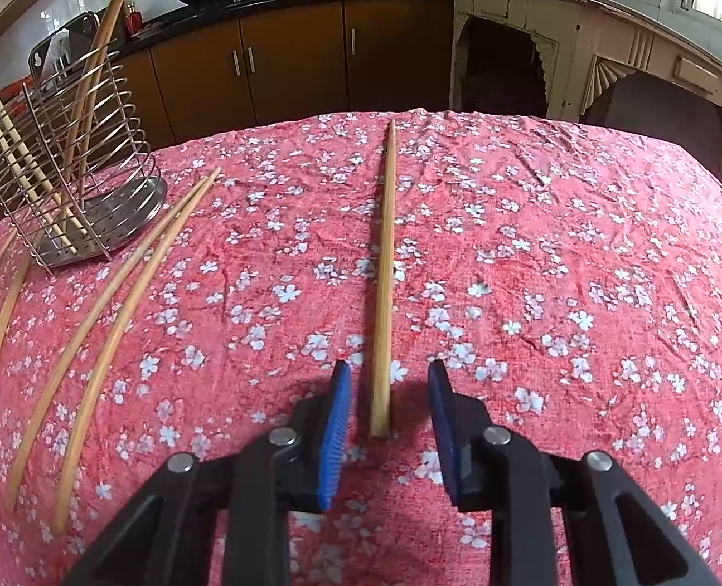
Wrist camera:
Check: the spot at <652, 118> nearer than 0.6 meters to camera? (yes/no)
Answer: no
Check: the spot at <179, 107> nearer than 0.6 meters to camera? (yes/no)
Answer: no
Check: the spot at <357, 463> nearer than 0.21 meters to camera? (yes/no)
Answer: yes
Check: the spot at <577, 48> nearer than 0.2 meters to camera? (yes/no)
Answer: no
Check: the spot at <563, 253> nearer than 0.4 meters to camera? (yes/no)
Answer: yes
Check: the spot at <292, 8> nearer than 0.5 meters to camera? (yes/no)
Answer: no
